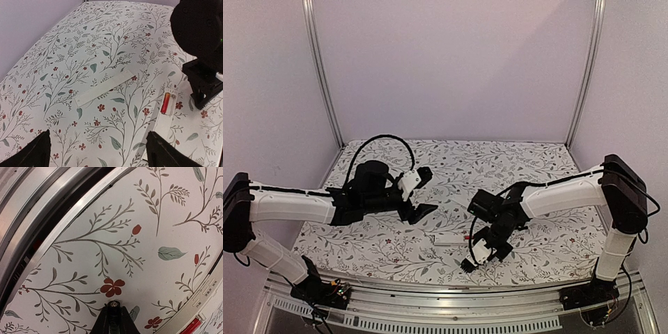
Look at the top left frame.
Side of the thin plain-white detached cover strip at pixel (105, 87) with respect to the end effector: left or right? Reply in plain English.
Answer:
Right, no doubt.
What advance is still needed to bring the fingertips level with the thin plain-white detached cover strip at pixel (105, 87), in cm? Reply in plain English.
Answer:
19.9 centimetres from the fingertips.
